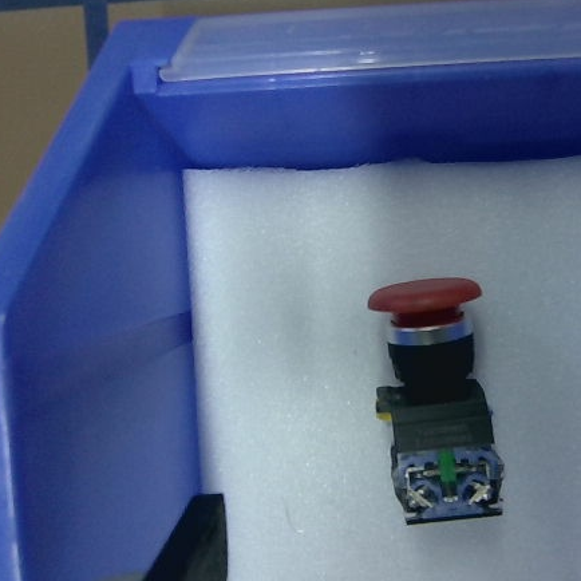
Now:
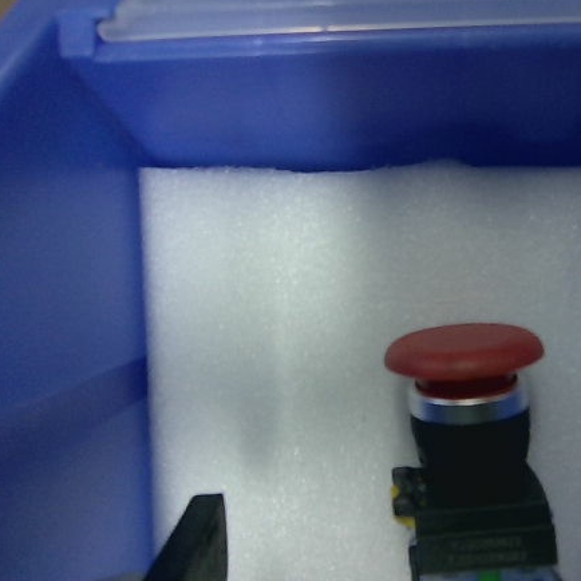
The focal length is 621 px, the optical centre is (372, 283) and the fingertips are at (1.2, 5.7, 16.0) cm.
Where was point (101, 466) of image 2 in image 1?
[163, 385]
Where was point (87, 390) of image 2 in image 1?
[147, 332]
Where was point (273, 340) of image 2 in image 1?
[286, 295]
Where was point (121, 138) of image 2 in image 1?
[171, 149]
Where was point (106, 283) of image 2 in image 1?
[162, 254]
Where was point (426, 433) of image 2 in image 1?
[398, 353]
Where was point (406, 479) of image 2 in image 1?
[386, 393]
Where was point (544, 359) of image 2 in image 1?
[484, 300]
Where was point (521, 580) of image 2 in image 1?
[469, 456]
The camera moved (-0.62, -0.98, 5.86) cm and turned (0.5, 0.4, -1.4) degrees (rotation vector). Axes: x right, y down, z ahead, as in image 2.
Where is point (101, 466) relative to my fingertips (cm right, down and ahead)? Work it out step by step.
In image 1: (163, 385)
Lens distortion: small
With the camera's turn undone = (163, 385) rotated by (-0.5, -0.4, 1.4) degrees = (155, 386)
Shift in y = 386 - 466 = -80 px
Pixels from centre = 386 - 283 = 103 px
Depth = (focal length × move down - pixels from centre × move ahead) / shift = (621 × (-0.98) - 103 × 5.86) / (-80) = (-608.58 - 603.58) / (-80) = -1212.16 / (-80) = 15.2 cm
Right of the camera = (x - centre x) × depth / focal length = (101 - 372) × 15.2 / 621 = -6.6 cm
Down from the camera = (y - centre y) × depth / focal length = (466 - 283) × 15.2 / 621 = 4.5 cm
From the fingertips = (right, down, depth) - fingertips = (-6.6, 4.5, 15.2) - (1.2, 5.7, 16.0) = (-7.8, -1.2, -0.8) cm
Between the fingers? no
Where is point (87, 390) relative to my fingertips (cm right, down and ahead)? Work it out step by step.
In image 1: (147, 332)
Lens distortion: small
With the camera's turn undone = (147, 332) rotated by (-0.5, -0.4, 1.4) degrees = (141, 332)
Shift in y = 332 - 390 = -58 px
Pixels from centre = 332 - 283 = 49 px
Depth = (focal length × move down - pixels from centre × move ahead) / shift = (621 × (-0.98) - 49 × 5.86) / (-58) = (-608.58 - 287.14) / (-58) = -895.72 / (-58) = 15.4 cm
Right of the camera = (x - centre x) × depth / focal length = (87 - 372) × 15.4 / 621 = -7.1 cm
Down from the camera = (y - centre y) × depth / focal length = (390 - 283) × 15.4 / 621 = 2.7 cm
From the fingertips = (right, down, depth) - fingertips = (-7.1, 2.7, 15.4) - (1.2, 5.7, 16.0) = (-8.3, -3.0, -0.6) cm
Between the fingers? no
